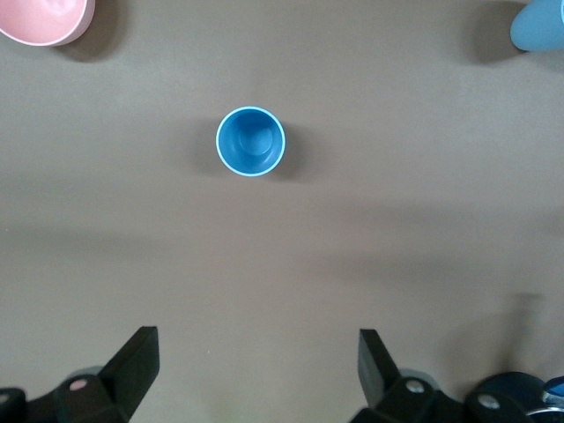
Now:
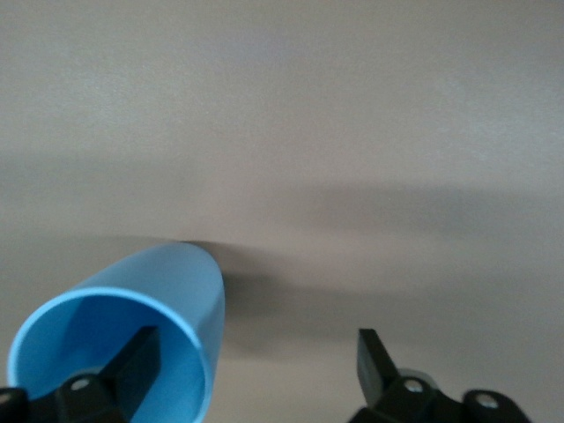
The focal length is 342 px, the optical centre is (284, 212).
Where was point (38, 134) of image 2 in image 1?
[188, 66]
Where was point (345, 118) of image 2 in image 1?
[331, 58]
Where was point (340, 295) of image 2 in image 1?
[330, 146]
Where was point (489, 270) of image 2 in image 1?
[401, 133]
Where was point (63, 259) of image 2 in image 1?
[196, 129]
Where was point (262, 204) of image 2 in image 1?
[293, 100]
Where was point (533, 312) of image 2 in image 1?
[424, 155]
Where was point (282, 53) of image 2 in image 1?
[302, 27]
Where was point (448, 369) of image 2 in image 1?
[383, 186]
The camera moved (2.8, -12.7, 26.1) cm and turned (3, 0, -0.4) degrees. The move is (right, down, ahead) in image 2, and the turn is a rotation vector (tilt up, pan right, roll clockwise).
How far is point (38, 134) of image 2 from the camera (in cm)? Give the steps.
Match in image 1: (188, 66)
Lens distortion: small
Corrected for the turn = (188, 66) rotated by (-3, 0, 0.4) degrees = (191, 86)
Disparity in x = 191 - 38 = 153 px
Pixels from centre = 191 - 284 = -93 px
Depth = (focal length * move right - pixels from centre * move ahead) / disparity = (342 * 2.8 - (-93) * 26.1) / 153 = (957.6 - (-2427.3)) / 153 = 3384.9 / 153 = 22.1 cm
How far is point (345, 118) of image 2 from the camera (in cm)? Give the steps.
Match in image 1: (331, 58)
Lens distortion: small
Corrected for the turn = (331, 58) rotated by (-3, 0, 0.4) degrees = (331, 79)
Disparity in y = 79 - 118 = -39 px
Pixels from centre = 79 - 212 = -133 px
Depth = (focal length * move down - pixels from centre * move ahead) / disparity = (342 * (-12.7) - (-133) * 26.1) / (-39) = (-4343.4 - (-3471.3)) / (-39) = -872.1 / (-39) = 22.4 cm
